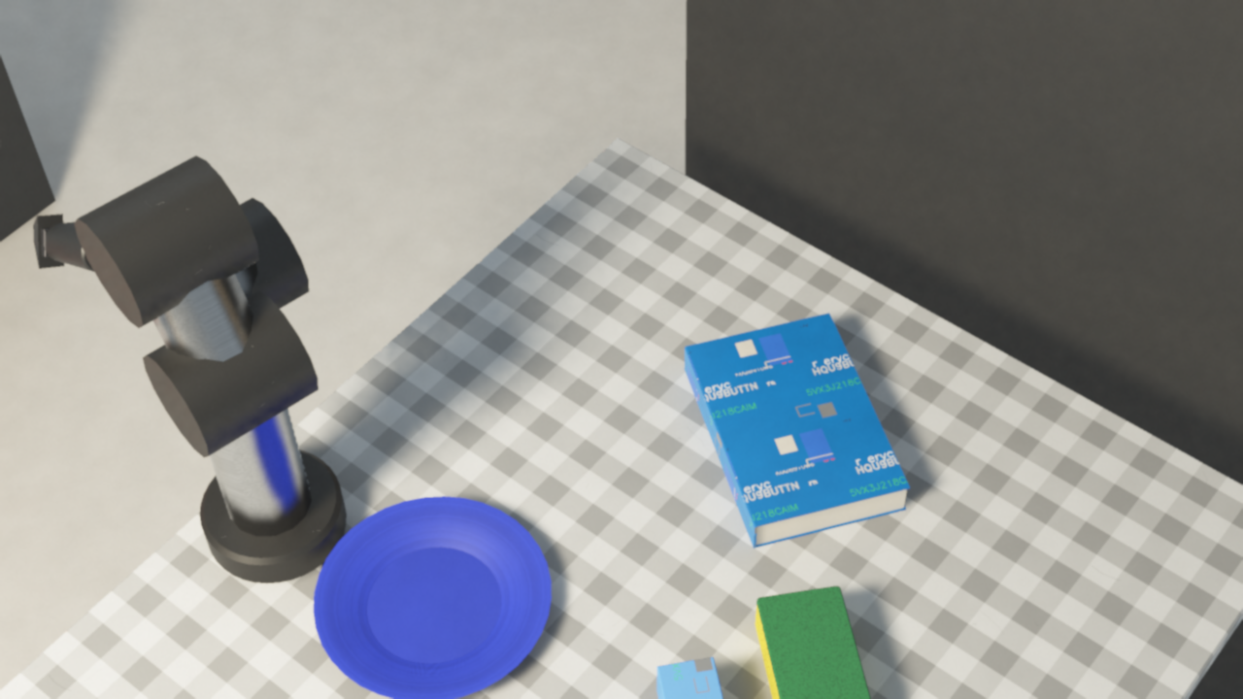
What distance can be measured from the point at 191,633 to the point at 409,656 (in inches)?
6.77

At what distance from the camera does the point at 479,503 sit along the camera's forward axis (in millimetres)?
1470

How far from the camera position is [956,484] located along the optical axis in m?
1.492

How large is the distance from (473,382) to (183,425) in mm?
311

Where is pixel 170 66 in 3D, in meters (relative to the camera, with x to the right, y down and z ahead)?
(-0.685, -0.430, 2.801)

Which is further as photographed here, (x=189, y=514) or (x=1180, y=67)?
(x=189, y=514)

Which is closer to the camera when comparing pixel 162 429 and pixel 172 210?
pixel 172 210

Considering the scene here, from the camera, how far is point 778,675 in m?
1.345

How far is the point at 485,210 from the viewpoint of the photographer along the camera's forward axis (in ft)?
8.534

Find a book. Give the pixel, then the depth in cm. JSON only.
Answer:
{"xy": [794, 430], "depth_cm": 149.1}

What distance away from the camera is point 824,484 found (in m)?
1.457

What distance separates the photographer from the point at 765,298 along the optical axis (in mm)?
1619

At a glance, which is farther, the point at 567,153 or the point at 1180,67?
the point at 567,153

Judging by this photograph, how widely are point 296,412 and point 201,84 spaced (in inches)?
25.70

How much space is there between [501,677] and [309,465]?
243 millimetres

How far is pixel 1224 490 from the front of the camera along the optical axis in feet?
4.865

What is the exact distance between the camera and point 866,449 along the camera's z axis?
147.8 cm

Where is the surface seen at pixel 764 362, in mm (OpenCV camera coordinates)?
(119, 11, 1535)
